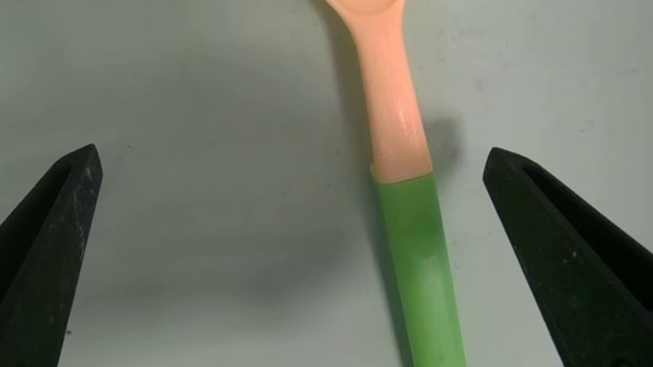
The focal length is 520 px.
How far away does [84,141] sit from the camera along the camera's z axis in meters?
0.13

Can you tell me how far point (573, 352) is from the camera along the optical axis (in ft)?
0.32

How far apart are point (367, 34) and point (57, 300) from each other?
0.09 meters

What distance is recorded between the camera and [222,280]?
14.7 centimetres

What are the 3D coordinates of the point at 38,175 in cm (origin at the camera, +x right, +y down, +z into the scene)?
(-7.9, -0.2, 13.3)

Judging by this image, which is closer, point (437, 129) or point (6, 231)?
point (6, 231)

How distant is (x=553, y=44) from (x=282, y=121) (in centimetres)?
7.5

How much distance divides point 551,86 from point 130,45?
0.11 meters

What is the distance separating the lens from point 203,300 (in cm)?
14.8

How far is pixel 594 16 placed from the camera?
14.6 cm

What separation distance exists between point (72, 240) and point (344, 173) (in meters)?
0.07

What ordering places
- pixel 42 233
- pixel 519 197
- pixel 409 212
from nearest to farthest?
1. pixel 42 233
2. pixel 519 197
3. pixel 409 212

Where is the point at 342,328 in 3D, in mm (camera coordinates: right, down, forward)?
(4, 43, 156)

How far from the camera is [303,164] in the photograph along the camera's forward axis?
0.470ft

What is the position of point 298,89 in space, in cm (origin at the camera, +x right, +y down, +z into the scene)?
(-0.8, -2.5, 13.9)

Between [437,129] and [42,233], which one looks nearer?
[42,233]

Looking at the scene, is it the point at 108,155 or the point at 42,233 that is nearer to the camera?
the point at 42,233

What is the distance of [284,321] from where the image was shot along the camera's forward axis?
15.3 cm

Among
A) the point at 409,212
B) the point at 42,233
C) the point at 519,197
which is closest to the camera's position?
the point at 42,233

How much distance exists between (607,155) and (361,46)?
0.261 ft

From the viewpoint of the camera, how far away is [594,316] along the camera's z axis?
91 millimetres

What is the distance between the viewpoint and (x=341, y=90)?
0.460 ft
